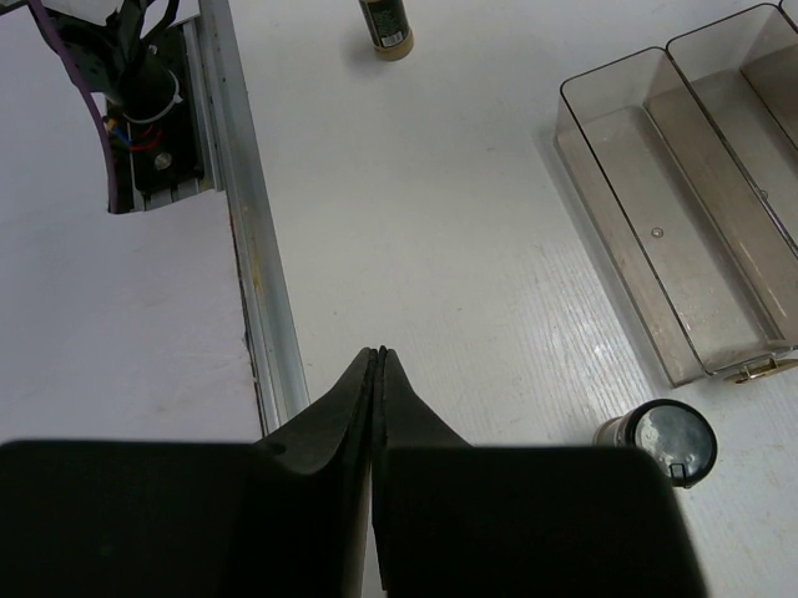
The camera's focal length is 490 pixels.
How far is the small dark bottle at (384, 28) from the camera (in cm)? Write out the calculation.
Actual size: about 3.6 cm
Endpoints: (369, 33), (407, 21)
Size in the image = sqrt((407 - 369)^2 + (33 - 21)^2) = 40 px
Distance from the camera = focal length * actual size / size in the image = 490 * 3.6 / 40 = 44.1 cm
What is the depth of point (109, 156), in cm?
48.6
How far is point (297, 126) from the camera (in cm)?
46.8
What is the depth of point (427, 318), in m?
0.38
